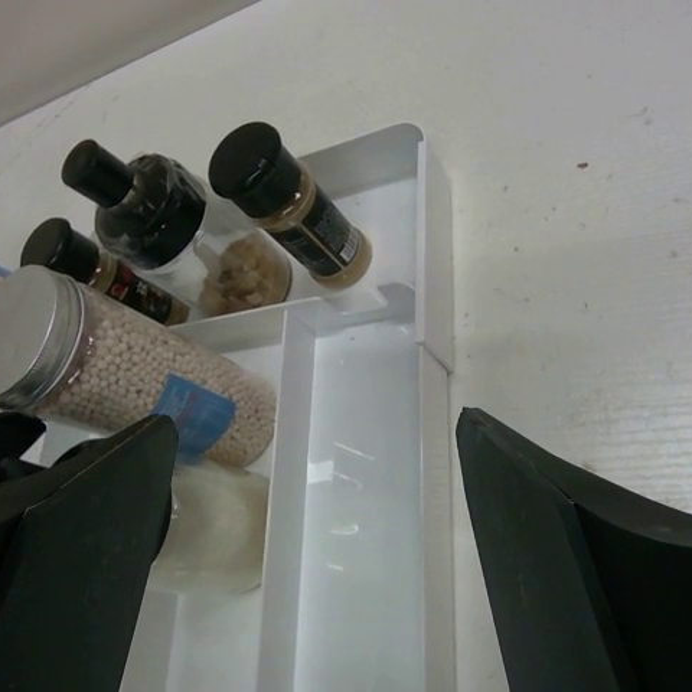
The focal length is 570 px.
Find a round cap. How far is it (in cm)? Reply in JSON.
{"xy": [255, 173], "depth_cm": 25.8}
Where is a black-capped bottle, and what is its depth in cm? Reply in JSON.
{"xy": [54, 245], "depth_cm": 31.7}
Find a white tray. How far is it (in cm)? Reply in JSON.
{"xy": [349, 611], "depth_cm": 27.0}
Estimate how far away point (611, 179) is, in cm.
28.8
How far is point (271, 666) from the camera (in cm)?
26.0
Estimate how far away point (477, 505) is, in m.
0.131
